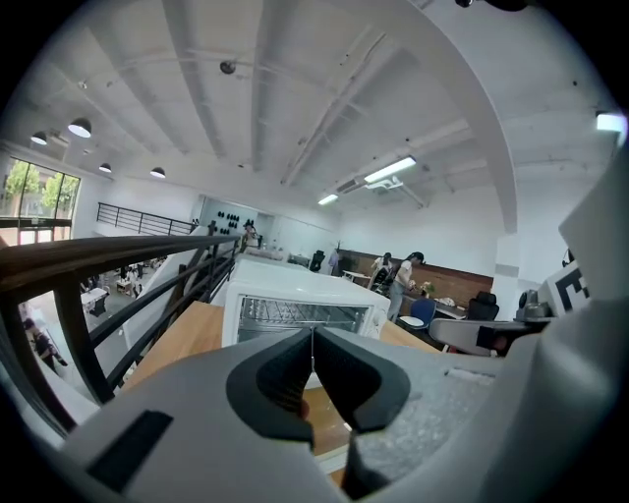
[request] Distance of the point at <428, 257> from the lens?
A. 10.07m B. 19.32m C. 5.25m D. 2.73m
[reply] D
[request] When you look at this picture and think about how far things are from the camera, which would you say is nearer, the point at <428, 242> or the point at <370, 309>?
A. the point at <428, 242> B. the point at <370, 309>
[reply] B
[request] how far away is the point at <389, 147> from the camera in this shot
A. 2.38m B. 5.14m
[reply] A
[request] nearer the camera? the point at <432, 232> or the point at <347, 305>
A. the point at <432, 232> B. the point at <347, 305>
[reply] B
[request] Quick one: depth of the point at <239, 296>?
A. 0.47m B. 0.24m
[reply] B
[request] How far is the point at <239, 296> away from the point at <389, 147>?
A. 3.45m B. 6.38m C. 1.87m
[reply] A
